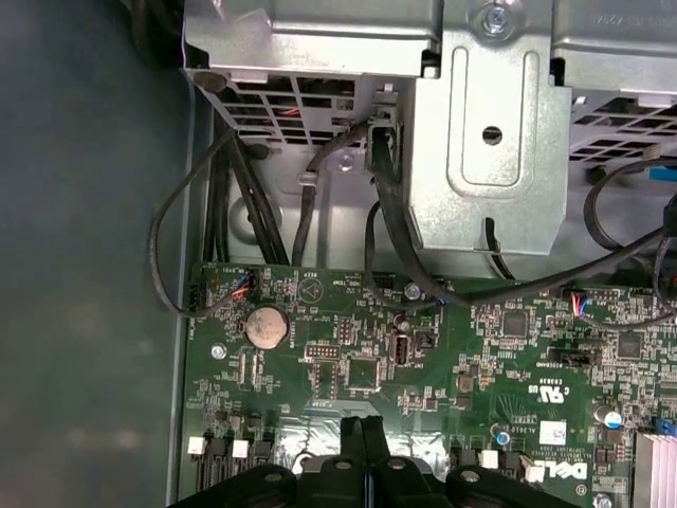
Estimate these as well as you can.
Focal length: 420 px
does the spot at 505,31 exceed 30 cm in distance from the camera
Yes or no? No
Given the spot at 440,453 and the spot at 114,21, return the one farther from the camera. The spot at 440,453
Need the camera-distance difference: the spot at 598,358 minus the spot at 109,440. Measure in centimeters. Approx. 5.8 cm
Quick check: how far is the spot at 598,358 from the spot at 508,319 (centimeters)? Approx. 4.8 cm
